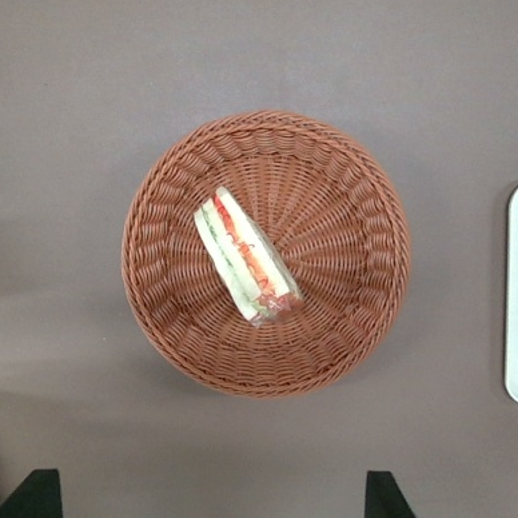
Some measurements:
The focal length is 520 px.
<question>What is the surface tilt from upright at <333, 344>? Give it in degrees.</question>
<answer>40 degrees</answer>
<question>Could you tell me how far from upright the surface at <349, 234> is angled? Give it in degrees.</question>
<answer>90 degrees</answer>
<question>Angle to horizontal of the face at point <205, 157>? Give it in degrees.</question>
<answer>60 degrees</answer>
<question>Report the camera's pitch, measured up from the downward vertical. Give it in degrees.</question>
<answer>8 degrees</answer>
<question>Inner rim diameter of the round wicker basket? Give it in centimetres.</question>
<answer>27.5 cm</answer>
